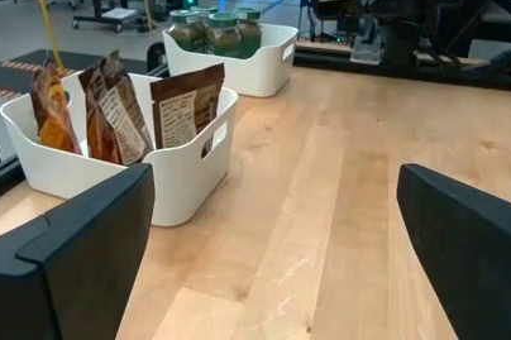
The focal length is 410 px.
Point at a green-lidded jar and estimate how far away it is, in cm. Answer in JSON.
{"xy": [223, 34], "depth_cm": 62.6}
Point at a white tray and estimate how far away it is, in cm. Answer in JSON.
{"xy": [258, 73], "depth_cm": 61.9}
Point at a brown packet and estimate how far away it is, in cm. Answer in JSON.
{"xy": [48, 97], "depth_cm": 36.6}
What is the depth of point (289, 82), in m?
0.680
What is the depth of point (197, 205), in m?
0.366
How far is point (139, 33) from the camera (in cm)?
447.5
